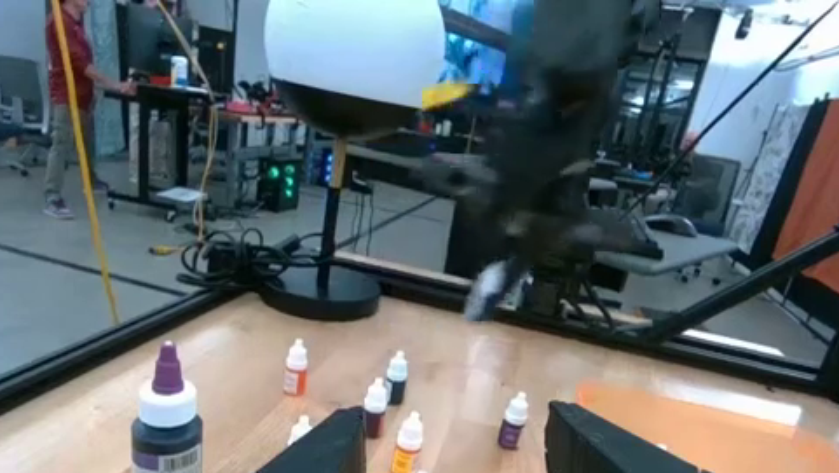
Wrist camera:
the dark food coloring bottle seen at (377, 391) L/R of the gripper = Left.
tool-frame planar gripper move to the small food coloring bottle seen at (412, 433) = Left by 0 inches, down by 6 inches.
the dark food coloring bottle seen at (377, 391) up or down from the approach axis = Down.
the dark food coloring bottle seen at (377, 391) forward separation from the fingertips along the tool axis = 12 inches.
